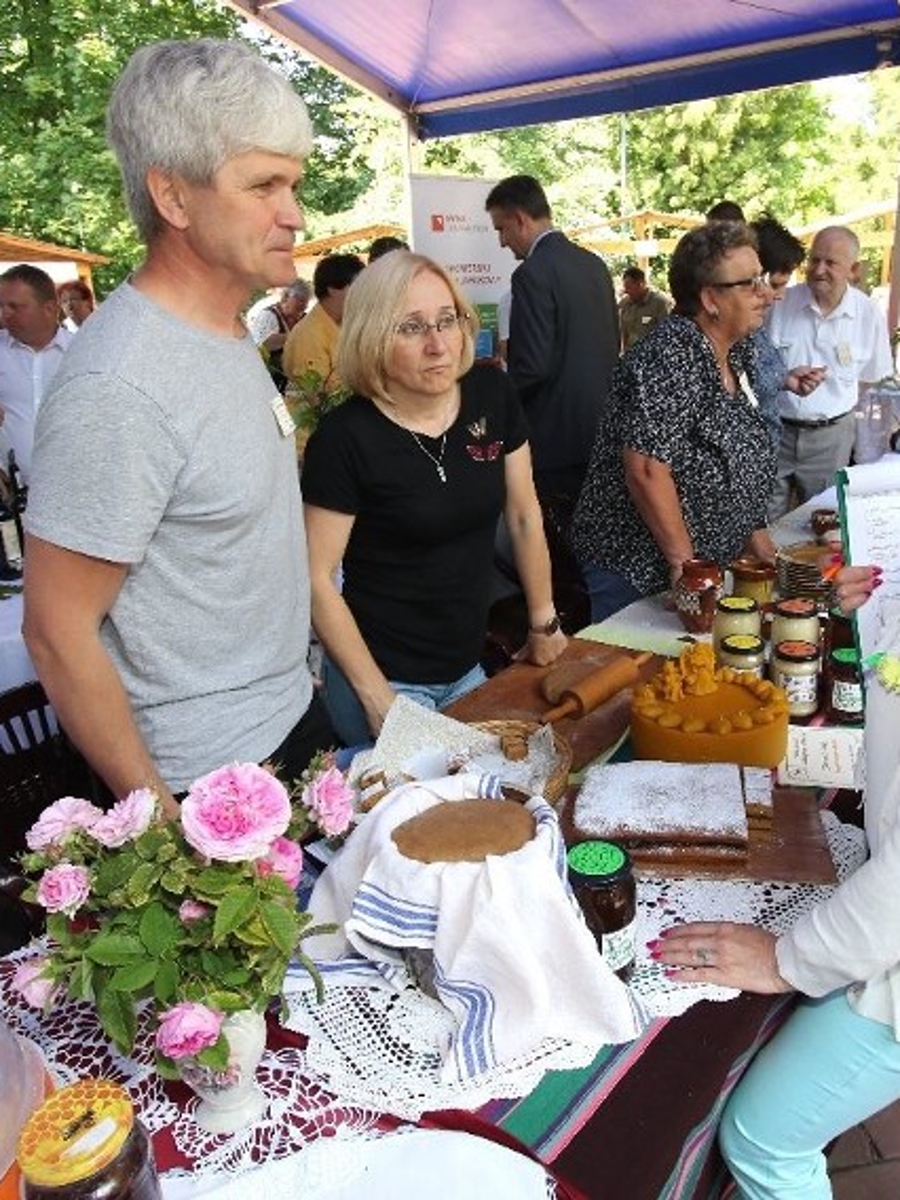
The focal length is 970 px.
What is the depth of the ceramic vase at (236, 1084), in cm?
105.8
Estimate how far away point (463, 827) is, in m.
1.230
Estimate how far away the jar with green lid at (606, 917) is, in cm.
123.6
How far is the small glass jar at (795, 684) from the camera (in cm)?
209.2
